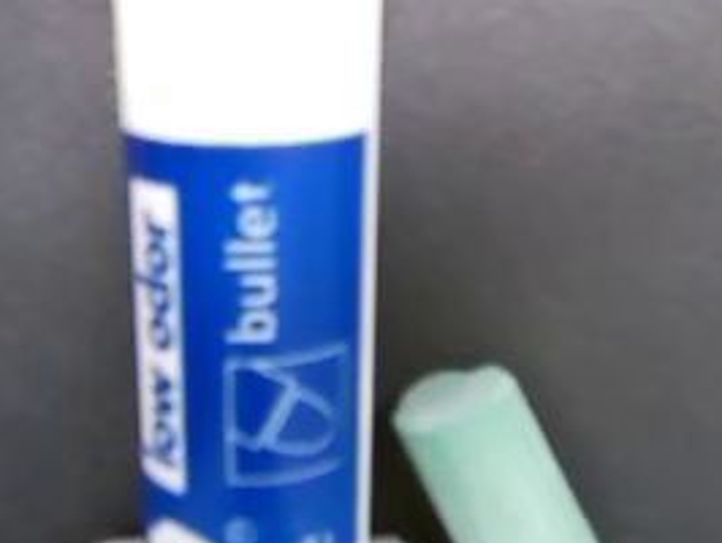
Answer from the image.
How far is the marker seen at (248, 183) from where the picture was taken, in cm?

5.8 cm

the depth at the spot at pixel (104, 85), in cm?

7.5 cm

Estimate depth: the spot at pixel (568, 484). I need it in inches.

3.2 in

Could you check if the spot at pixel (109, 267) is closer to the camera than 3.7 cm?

no

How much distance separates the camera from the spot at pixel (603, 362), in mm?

78 mm

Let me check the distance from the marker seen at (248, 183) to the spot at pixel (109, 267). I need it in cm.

2.7 cm

